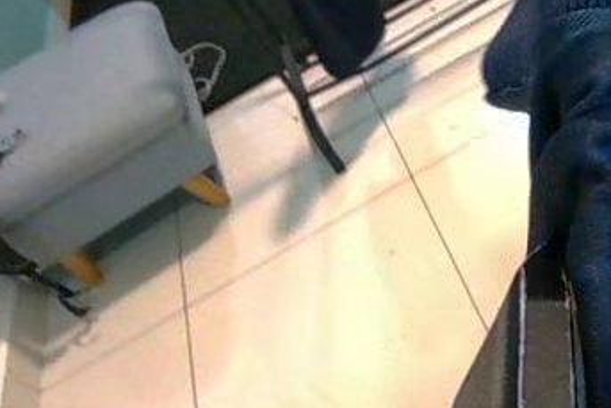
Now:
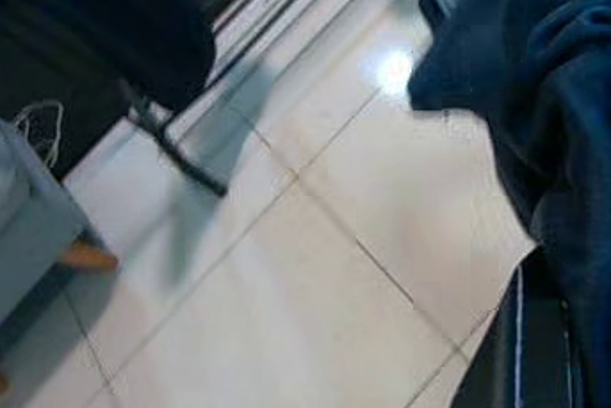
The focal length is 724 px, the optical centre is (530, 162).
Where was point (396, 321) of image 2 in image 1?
[464, 339]
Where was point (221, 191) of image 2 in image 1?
[340, 168]
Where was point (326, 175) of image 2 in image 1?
[439, 182]
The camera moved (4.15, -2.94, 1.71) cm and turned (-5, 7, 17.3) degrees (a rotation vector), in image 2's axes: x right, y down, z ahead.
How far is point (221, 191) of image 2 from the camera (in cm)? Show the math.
In image 1: (340, 168)
Lens distortion: small
Corrected for the turn = (340, 168) rotated by (5, -7, -17.3) degrees = (245, 177)
Disparity in x = 245 - 221 = 24 px
Pixels from centre = 245 - 530 = -285 px
Depth = (focal length * move right - pixels from centre * move ahead) / disparity = (724 * 4.15 - (-285) * 1.71) / 24 = (3004.6 - (-487.35)) / 24 = 3491.95 / 24 = 145.5 cm
